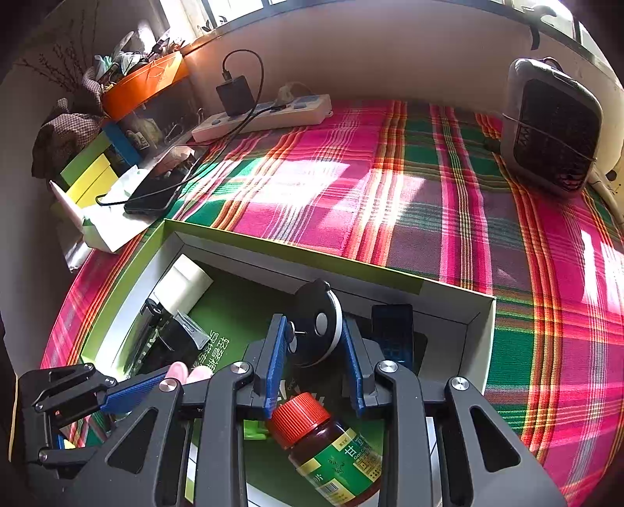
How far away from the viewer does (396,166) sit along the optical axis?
0.209 metres

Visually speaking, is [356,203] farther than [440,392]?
Yes

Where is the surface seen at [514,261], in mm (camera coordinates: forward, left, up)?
(127, -147, 0)

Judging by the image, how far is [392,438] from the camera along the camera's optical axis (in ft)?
0.157

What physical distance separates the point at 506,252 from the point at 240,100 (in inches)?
16.50

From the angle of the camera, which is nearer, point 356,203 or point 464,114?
point 356,203

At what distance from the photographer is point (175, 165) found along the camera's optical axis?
294mm

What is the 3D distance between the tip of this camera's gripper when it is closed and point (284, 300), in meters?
0.030

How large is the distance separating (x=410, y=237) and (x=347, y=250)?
1.83 inches

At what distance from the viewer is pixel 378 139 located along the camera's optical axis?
245 millimetres

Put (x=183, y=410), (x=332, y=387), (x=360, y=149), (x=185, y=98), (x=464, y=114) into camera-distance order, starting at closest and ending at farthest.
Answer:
(x=183, y=410) → (x=332, y=387) → (x=360, y=149) → (x=464, y=114) → (x=185, y=98)

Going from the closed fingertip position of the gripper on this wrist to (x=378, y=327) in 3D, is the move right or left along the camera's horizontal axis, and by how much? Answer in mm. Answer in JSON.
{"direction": "right", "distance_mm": 33}

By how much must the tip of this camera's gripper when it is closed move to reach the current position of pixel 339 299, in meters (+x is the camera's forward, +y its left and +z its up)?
(0.009, -0.016, 0.014)

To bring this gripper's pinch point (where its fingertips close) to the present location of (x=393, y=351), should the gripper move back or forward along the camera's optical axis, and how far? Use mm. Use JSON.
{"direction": "back", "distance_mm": 26}

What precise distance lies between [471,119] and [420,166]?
187 mm

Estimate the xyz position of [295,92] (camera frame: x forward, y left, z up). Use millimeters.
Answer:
(325, 25, 280)

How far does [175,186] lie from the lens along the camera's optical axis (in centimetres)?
26.2

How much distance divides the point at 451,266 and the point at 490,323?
0.213 feet

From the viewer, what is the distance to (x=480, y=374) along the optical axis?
0.237 ft

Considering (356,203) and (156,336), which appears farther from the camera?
(356,203)

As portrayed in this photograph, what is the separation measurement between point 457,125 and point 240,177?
297mm

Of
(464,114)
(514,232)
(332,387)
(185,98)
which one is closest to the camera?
(332,387)

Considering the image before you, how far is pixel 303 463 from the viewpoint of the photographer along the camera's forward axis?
71 mm

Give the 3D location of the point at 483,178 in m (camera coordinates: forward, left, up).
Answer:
(0.179, -0.169, 0.081)

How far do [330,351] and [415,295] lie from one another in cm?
5.1

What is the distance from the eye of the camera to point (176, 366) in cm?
10.6

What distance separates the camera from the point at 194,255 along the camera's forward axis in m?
0.191
